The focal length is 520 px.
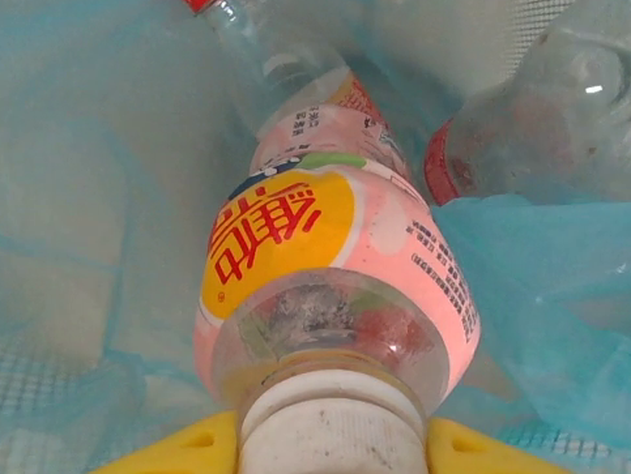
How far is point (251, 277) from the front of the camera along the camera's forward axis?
99mm

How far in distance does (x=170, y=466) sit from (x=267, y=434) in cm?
1.4

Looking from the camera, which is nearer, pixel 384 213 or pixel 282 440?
pixel 282 440

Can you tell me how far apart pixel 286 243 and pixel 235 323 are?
18 mm

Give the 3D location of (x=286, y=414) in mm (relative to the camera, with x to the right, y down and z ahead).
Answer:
(-4, 27, 76)

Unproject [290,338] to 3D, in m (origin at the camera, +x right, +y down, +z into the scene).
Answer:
(-0.005, 0.019, 0.095)

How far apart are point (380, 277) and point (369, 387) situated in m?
0.023

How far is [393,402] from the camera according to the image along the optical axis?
0.081 meters

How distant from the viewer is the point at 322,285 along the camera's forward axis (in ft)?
0.313

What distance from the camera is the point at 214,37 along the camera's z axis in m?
0.265

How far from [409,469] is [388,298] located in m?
0.033

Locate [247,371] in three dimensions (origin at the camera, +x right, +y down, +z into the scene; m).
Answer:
(-0.013, 0.026, 0.099)

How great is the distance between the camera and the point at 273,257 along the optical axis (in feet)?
0.323

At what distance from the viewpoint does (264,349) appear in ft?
0.318

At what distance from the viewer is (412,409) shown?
82 mm

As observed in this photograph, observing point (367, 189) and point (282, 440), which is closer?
point (282, 440)

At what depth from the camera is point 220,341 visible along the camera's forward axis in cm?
10.1

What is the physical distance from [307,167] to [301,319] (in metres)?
0.037

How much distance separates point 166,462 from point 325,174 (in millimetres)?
64

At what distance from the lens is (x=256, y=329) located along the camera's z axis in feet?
0.321
